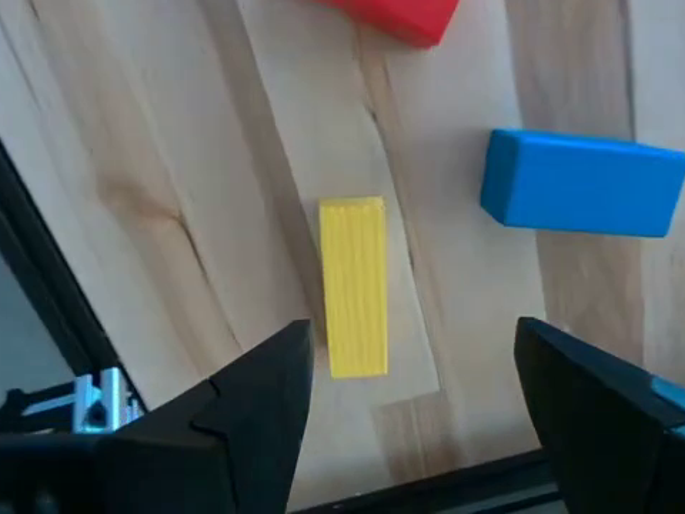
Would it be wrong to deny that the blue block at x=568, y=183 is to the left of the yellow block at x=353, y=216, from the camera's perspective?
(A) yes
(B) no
(B) no
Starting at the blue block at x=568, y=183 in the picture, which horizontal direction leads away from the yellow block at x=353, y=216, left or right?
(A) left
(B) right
(B) right
